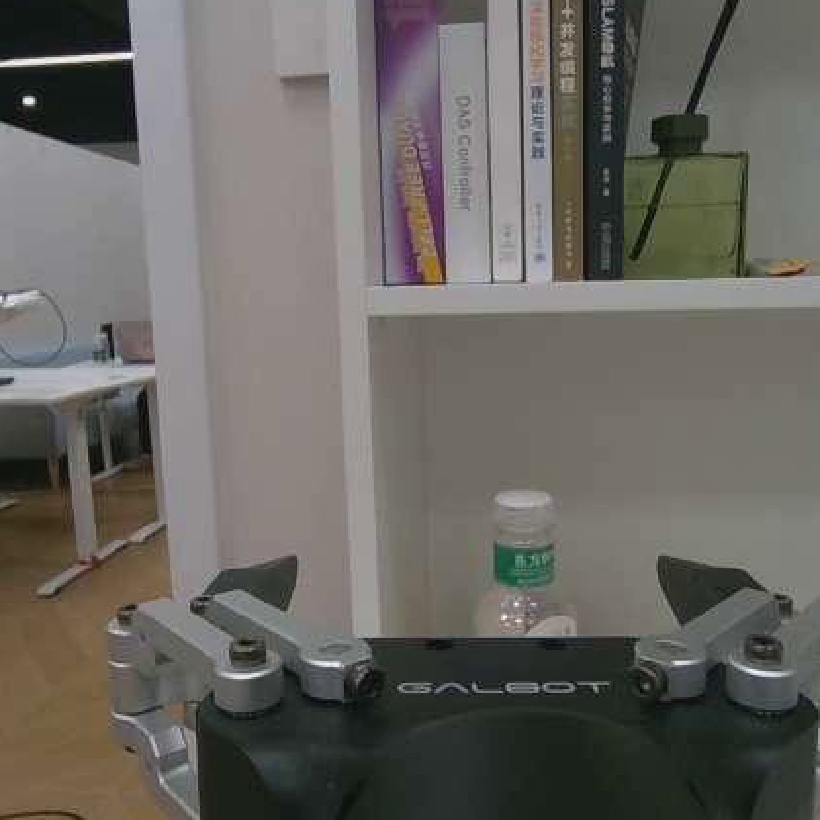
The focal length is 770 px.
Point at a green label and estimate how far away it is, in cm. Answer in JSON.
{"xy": [517, 568], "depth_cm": 50.2}
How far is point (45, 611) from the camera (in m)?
2.664
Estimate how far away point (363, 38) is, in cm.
46.8
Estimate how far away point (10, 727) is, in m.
1.958
